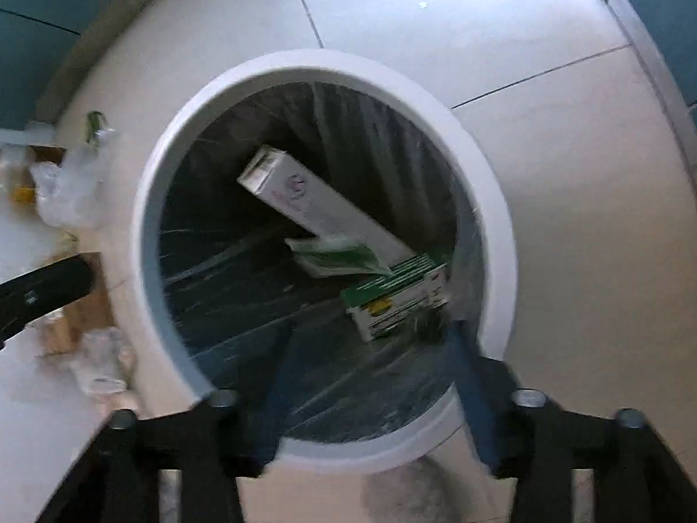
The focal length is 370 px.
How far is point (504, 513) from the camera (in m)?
0.369
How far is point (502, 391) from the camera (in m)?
0.084
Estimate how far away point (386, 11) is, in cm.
39.2
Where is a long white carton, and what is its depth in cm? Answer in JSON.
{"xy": [278, 180], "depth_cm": 21.9}
